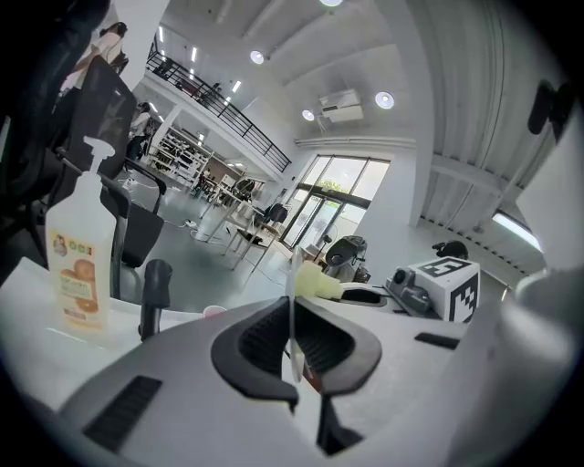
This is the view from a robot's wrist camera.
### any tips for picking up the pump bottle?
Grip it around the body and keep it upright, without pressing down on the pump head.

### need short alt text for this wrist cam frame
Gripper view over a white table in a bright, high-ceilinged workspace

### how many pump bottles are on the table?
just one

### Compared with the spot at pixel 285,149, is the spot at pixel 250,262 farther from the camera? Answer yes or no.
No

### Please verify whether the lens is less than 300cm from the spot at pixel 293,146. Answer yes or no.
No

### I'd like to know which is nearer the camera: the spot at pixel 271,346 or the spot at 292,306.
The closer one is the spot at pixel 271,346.

